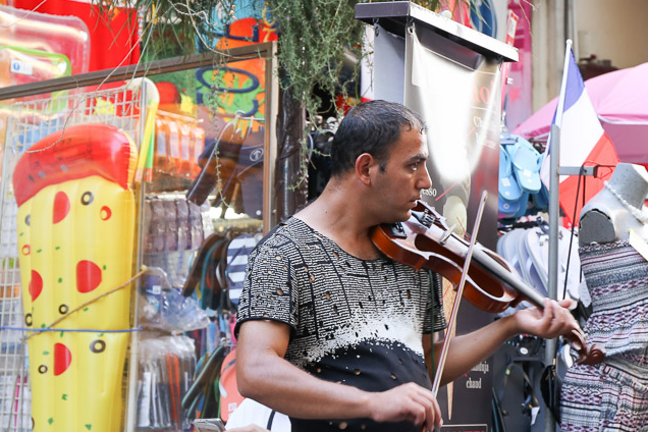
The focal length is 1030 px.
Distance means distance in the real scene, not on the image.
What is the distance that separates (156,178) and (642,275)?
188 centimetres

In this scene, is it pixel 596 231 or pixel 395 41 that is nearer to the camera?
pixel 395 41

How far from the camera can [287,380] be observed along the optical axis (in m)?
1.52

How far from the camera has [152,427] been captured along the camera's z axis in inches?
156

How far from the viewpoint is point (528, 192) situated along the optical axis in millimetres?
4946

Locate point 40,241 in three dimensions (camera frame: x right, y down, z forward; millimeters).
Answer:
(-1135, 104, 4184)

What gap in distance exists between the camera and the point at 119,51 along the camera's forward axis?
435cm

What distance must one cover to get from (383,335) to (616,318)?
7.17 ft

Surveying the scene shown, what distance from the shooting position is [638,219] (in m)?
3.76

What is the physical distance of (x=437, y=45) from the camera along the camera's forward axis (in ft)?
9.92

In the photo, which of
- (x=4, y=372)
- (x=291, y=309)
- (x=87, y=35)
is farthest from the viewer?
(x=87, y=35)

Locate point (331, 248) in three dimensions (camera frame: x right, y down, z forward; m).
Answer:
(0.01, 0.05, 1.73)

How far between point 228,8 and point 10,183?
1.55m

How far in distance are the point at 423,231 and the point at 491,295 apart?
0.72 ft

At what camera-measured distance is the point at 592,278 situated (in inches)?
147

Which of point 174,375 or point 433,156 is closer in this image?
point 433,156

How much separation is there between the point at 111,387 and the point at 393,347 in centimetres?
252

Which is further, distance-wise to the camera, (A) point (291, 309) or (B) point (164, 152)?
(B) point (164, 152)

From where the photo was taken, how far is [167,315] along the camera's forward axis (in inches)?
158

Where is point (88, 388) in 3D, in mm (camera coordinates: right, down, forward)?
(-905, 663, 4016)

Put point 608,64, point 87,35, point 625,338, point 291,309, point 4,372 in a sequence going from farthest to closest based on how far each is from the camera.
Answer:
1. point 608,64
2. point 87,35
3. point 4,372
4. point 625,338
5. point 291,309

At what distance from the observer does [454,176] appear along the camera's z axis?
121 inches

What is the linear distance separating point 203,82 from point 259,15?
1.57 feet
